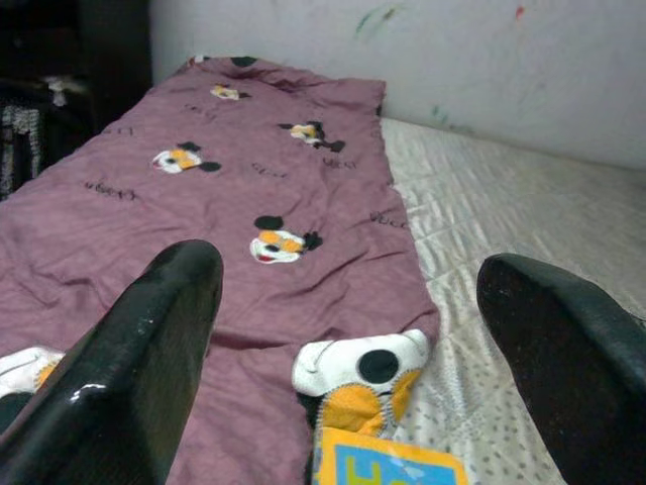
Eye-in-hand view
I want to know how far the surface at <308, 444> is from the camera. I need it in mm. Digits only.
401

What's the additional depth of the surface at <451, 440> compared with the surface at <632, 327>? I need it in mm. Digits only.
413

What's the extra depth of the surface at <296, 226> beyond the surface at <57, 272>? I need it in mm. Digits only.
204

